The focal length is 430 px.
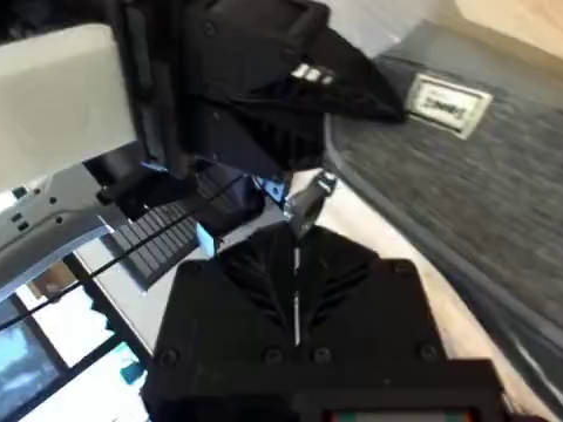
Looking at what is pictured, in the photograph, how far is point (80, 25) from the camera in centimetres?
18.1

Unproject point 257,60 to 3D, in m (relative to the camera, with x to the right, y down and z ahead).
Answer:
(-0.010, -0.063, 0.179)

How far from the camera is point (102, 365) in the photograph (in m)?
2.283

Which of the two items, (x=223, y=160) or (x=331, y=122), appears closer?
(x=331, y=122)

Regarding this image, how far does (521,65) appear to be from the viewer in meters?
0.185

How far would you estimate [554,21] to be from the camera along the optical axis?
0.176m

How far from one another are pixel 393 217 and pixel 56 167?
0.495ft

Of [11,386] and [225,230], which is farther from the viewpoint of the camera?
[11,386]

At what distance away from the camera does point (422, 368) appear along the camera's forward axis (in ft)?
0.331

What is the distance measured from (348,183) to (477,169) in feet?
0.174

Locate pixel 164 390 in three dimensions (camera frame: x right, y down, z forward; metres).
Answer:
(-0.027, 0.042, 0.100)

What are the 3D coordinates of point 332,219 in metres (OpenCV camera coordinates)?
(0.051, 0.009, 0.428)

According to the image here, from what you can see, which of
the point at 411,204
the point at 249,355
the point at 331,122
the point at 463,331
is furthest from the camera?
the point at 463,331

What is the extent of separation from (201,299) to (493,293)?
0.104m

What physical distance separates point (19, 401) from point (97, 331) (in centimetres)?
45.9

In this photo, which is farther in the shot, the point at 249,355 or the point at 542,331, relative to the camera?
the point at 542,331

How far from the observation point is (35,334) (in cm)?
229.2

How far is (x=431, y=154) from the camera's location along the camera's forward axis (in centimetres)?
18.1

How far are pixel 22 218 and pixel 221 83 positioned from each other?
9.86 inches

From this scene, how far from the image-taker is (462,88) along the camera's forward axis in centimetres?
18.3

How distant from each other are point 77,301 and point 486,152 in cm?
260.6

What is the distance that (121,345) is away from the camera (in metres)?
2.344

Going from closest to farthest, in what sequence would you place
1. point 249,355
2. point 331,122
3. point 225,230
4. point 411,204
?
point 249,355 < point 411,204 < point 331,122 < point 225,230
